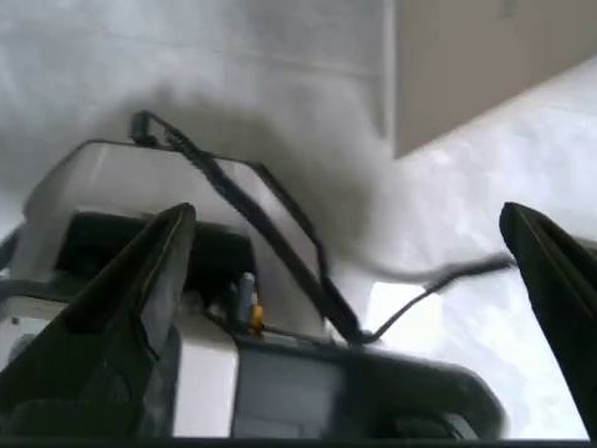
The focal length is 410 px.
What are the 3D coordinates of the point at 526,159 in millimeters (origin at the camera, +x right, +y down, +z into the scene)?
(410, -115, 704)

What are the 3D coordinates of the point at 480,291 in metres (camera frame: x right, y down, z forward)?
(0.340, 0.127, 0.738)

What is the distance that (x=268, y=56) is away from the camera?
0.751m

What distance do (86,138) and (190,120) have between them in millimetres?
220

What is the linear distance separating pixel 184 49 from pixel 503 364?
0.849 meters

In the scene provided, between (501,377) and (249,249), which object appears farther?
(501,377)

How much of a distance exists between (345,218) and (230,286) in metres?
0.296

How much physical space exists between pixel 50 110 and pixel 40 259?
43.4cm

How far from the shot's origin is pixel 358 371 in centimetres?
31.3

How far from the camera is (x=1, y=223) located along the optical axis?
2.889ft

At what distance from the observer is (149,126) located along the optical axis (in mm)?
593

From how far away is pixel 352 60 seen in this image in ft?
2.390

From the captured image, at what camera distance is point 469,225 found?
72.7cm

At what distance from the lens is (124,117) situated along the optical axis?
0.806 meters

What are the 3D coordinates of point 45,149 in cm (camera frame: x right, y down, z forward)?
(-51.0, -15.0, 84.5)

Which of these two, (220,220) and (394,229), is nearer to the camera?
(220,220)

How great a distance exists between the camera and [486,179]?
71.6 cm

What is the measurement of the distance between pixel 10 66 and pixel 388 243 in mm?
818

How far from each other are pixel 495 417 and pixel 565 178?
550 mm

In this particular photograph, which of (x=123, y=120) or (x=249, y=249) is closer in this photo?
(x=249, y=249)

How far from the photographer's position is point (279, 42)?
0.745 metres
